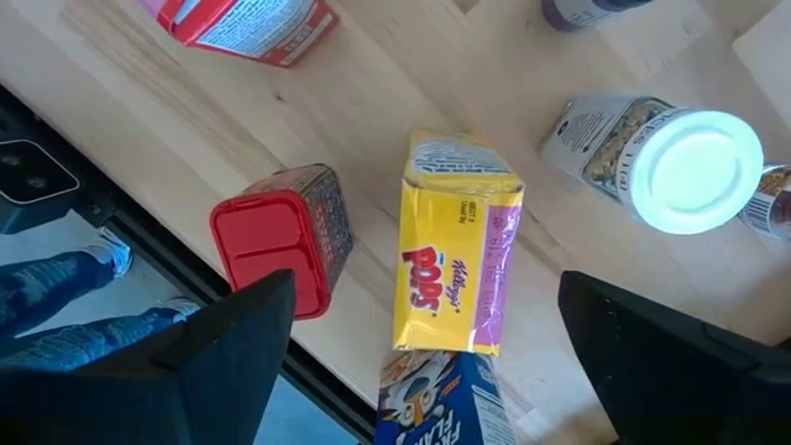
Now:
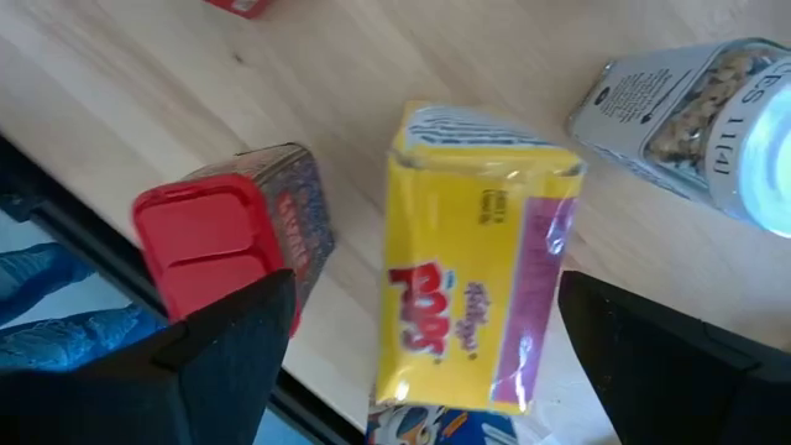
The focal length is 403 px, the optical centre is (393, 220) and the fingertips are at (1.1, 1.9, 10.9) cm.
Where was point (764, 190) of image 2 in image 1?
[649, 201]
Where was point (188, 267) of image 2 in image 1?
[250, 258]
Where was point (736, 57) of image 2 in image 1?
[638, 109]
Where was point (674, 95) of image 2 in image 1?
[602, 133]
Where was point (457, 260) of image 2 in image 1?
[446, 245]
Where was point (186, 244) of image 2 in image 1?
[249, 240]
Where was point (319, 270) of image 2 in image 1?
[342, 265]
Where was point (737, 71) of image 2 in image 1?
[638, 119]
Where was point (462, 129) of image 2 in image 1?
[449, 161]
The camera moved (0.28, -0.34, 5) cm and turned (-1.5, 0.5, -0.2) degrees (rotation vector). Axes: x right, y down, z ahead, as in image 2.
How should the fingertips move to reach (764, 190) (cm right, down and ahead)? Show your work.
Match in image 1: (649, 201)
Lens distortion: small
With the camera's turn undone = (649, 201) rotated by (1.5, -0.5, 0.2) degrees = (645, 191)
Disparity in x = 645 - 764 = -119 px
Pixels from centre = 645 - 393 = 252 px
Depth = (focal length * move right - pixels from centre * move ahead) / disparity = (403 * 0.28 - 252 * 5) / (-119) = (112.84 - 1260) / (-119) = -1147.16 / (-119) = 9.6 cm
Right of the camera = (x - centre x) * depth / focal length = (764 - 393) * 9.6 / 403 = 8.8 cm
Down from the camera = (y - centre y) * depth / focal length = (190 - 220) * 9.6 / 403 = -0.7 cm
From the fingertips = (right, down, depth) - fingertips = (8.8, -0.7, 9.6) - (1.1, 1.9, 10.9) = (7.7, -2.6, -1.3) cm
If I closed now, would that point be between the fingertips? no
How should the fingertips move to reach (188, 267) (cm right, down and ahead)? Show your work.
Match in image 1: (250, 258)
Lens distortion: small
With the camera's turn undone = (250, 258) rotated by (1.5, -0.5, 0.2) degrees = (246, 247)
Disparity in x = 246 - 188 = 58 px
Pixels from centre = 246 - 393 = -147 px
Depth = (focal length * move right - pixels from centre * move ahead) / disparity = (403 * 0.28 - (-147) * 5) / 58 = (112.84 - (-735)) / 58 = 847.84 / 58 = 14.6 cm
Right of the camera = (x - centre x) * depth / focal length = (188 - 393) * 14.6 / 403 = -7.4 cm
Down from the camera = (y - centre y) * depth / focal length = (267 - 220) * 14.6 / 403 = 1.7 cm
From the fingertips = (right, down, depth) - fingertips = (-7.4, 1.7, 14.6) - (1.1, 1.9, 10.9) = (-8.5, -0.2, 3.7) cm
If I closed now, would that point be between the fingertips? no
